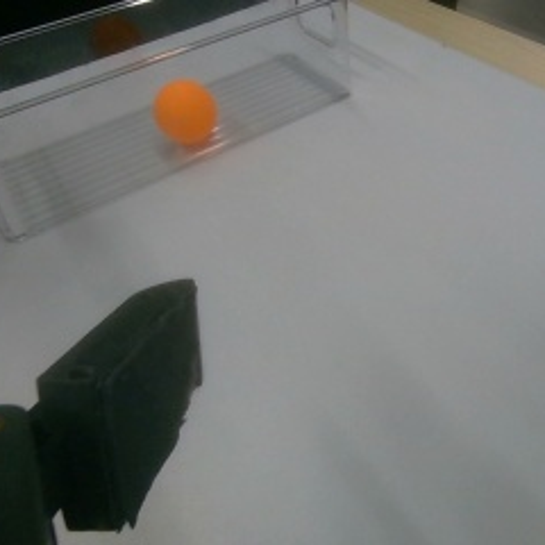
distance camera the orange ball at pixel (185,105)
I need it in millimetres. 301 mm
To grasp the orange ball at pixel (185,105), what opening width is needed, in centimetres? 4 cm
